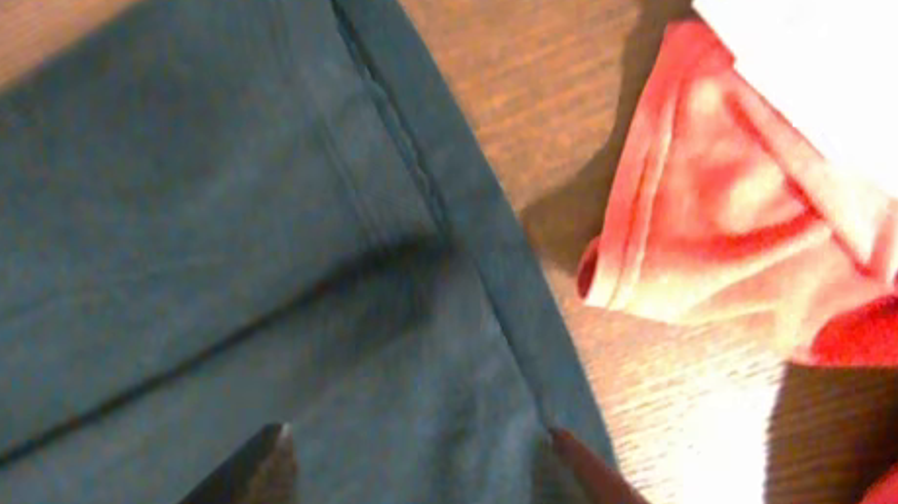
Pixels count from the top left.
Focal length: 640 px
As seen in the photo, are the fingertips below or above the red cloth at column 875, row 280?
below

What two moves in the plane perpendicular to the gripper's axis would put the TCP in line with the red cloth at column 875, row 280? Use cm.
right 15.9 cm / down 3.5 cm

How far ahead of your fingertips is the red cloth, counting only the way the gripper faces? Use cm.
11.8 cm

